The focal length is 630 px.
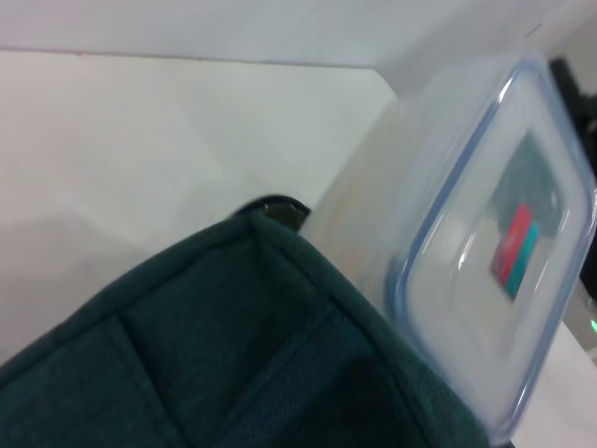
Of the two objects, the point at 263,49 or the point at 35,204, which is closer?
the point at 35,204

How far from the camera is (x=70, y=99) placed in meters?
0.432

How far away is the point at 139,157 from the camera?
17.65 inches

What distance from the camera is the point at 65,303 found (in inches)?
13.57

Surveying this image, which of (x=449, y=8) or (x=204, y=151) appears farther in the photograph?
(x=449, y=8)

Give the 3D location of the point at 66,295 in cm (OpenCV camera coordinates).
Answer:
(-12.6, 3.9, 34.8)

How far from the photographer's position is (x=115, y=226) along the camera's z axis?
0.399 metres

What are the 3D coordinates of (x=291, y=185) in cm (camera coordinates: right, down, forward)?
(-0.7, -3.4, 56.6)

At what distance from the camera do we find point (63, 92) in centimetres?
43.1

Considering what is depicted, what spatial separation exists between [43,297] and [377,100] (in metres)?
0.564

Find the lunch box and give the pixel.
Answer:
[486,250]

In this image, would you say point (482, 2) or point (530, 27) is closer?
point (482, 2)

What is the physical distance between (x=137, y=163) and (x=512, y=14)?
2.608ft

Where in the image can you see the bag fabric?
(237, 365)

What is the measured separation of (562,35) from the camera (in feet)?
4.714

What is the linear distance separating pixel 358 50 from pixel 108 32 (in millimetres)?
384

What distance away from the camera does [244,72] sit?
24.14 inches

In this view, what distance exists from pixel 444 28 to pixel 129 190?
2.007 feet

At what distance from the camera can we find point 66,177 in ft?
1.288
